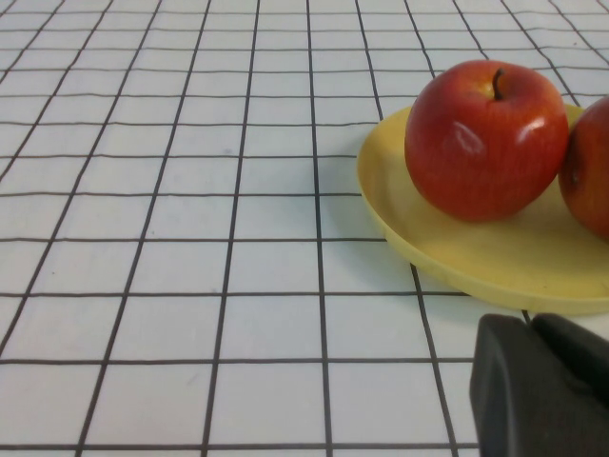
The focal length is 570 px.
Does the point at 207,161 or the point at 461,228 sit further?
the point at 207,161

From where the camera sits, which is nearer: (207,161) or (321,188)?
(321,188)

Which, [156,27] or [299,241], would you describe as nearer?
[299,241]

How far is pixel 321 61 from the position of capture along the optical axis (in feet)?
1.558

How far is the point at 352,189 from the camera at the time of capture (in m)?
0.344

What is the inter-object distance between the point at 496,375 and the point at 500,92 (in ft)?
0.707

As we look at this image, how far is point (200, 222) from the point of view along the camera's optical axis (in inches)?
12.72

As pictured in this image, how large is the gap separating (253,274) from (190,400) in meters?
0.075

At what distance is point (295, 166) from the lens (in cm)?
36.3

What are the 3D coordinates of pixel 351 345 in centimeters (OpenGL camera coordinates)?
(2.3, -4.9, -25.9)

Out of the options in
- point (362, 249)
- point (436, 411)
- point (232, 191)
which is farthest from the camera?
point (232, 191)

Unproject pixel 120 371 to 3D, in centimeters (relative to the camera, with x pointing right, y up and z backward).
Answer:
(-7.8, -5.8, -25.0)

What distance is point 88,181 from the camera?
35.3cm

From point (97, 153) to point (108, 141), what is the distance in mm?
15

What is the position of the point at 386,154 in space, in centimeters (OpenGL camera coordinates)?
(5.4, 5.1, -35.9)

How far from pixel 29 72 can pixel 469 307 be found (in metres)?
0.388

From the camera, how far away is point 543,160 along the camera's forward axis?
268 mm

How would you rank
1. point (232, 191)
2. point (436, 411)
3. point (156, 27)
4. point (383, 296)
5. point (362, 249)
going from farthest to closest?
point (156, 27) → point (232, 191) → point (362, 249) → point (383, 296) → point (436, 411)

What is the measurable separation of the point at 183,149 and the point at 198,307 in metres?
0.141

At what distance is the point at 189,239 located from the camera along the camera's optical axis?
0.313m

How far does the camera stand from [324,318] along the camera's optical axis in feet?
0.887

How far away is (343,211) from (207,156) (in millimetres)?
102

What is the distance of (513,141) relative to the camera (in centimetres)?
26.3
